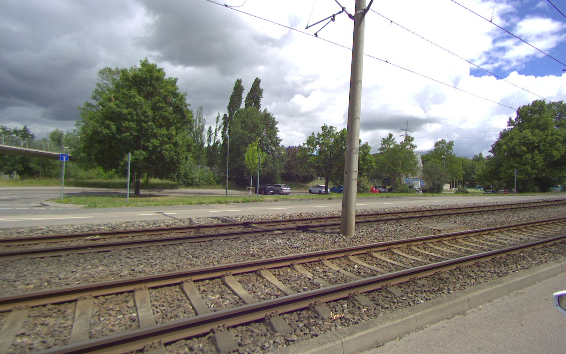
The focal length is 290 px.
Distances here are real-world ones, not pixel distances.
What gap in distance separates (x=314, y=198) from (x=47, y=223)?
51.2 ft

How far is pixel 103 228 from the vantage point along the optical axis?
24.2 ft

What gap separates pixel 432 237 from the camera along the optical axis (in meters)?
7.51

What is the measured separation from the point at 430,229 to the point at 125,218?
32.2 feet

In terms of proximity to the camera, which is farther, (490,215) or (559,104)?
(559,104)

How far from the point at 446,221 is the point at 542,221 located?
448 cm

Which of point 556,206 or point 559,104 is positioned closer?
point 556,206

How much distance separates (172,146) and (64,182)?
17966mm

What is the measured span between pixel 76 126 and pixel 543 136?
195 ft

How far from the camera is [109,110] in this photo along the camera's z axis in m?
21.4

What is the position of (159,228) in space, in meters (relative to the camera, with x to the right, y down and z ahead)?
(-3.23, 1.22, 7.44)

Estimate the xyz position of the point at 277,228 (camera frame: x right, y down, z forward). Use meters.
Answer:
(-0.19, 1.24, 7.60)

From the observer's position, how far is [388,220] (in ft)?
31.6

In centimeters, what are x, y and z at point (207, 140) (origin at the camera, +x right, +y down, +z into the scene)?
(-1873, -880, 6974)

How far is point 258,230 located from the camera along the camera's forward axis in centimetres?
726

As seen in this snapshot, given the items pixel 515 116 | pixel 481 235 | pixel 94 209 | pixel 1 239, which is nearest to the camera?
pixel 1 239

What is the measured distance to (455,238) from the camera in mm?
7788

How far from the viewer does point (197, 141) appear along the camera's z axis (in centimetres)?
6450

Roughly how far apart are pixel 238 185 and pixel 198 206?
31834 millimetres

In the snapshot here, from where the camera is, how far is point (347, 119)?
733 centimetres

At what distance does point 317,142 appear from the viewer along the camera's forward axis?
3369 cm

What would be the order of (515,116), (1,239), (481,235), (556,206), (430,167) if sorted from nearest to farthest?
(1,239)
(481,235)
(556,206)
(430,167)
(515,116)

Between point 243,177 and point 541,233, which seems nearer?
point 541,233
